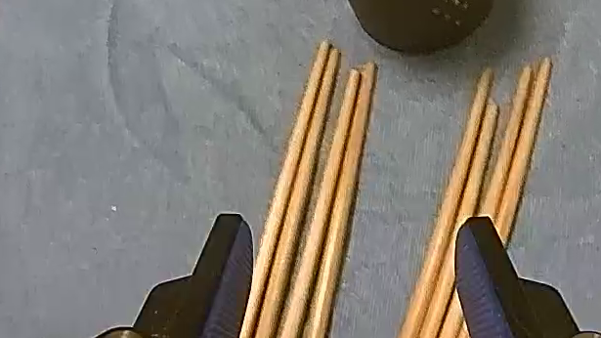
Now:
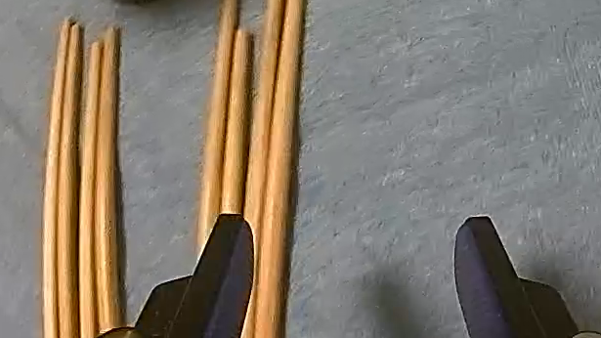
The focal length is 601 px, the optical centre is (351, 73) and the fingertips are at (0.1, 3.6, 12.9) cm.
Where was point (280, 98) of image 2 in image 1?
[516, 164]
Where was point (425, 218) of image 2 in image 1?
[599, 278]
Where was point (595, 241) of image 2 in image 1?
out of view
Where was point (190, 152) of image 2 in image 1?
[429, 185]
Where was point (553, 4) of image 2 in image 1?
out of view
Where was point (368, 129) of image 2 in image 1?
[573, 203]
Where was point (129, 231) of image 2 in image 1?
[356, 232]
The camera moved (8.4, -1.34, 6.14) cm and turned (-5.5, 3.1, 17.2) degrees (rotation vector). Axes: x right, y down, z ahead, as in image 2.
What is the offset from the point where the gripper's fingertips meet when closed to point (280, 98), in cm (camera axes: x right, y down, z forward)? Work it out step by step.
In image 1: (516, 164)
Lens distortion: small
With the camera's turn undone = (516, 164) rotated by (5.5, -3.1, -17.2) degrees = (492, 59)
Shift in x = 492 - 280 = 212 px
Pixels from centre = 492 - 351 = 141 px
Depth = (focal length * move right - pixels from centre * move ahead) / shift = (601 * 8.4 - 141 * 6.14) / 212 = (5048.4 - 865.74) / 212 = 4182.66 / 212 = 19.7 cm
Right of the camera = (x - centre x) * depth / focal length = (280 - 351) * 19.7 / 601 = -2.3 cm
Down from the camera = (y - centre y) * depth / focal length = (98 - 73) * 19.7 / 601 = 0.8 cm
From the fingertips = (right, down, depth) - fingertips = (-2.3, 0.8, 19.7) - (0.1, 3.6, 12.9) = (-2.4, -2.8, 6.8) cm
Would closing now pinch that exact spot? no
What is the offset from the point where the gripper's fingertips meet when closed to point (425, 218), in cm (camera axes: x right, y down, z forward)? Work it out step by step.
In image 1: (599, 278)
Lens distortion: too large to triangulate
Estimated depth ≈ 17.0 cm
Right of the camera = (x - centre x) * depth / focal length = (425 - 351) * 17.0 / 601 = 2.1 cm
Down from the camera = (y - centre y) * depth / focal length = (218 - 73) * 17.0 / 601 = 4.1 cm
From the fingertips = (right, down, depth) - fingertips = (2.1, 4.1, 17.0) - (0.1, 3.6, 12.9) = (2.0, 0.5, 4.1) cm
Would closing now pinch that exact spot? no
